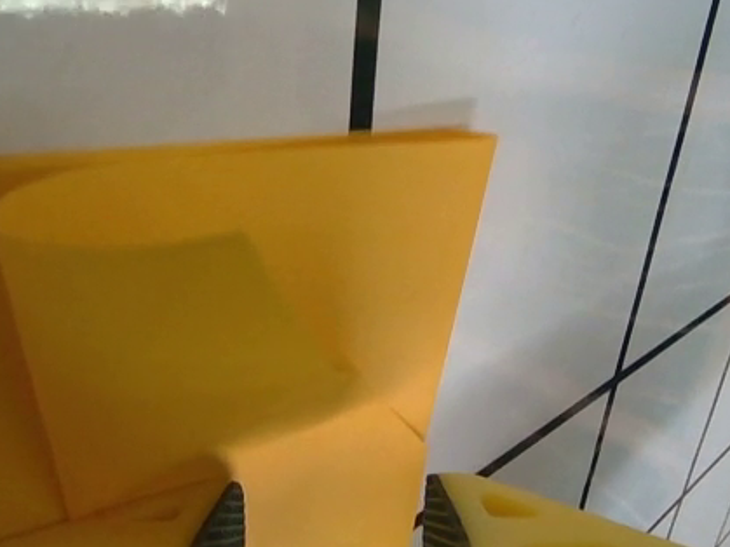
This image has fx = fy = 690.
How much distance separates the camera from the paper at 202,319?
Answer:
7.5 cm
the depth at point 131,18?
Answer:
6.0 cm
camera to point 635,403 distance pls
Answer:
20.4 cm
